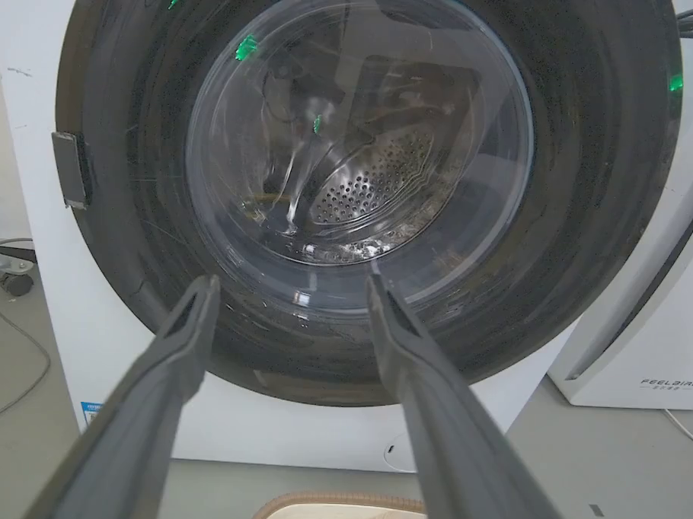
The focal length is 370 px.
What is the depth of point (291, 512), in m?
0.405
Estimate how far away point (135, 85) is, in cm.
28.3
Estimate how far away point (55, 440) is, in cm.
58.0
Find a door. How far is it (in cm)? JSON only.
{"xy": [585, 191], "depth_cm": 30.2}
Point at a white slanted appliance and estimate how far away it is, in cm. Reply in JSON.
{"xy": [691, 288], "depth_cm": 58.7}
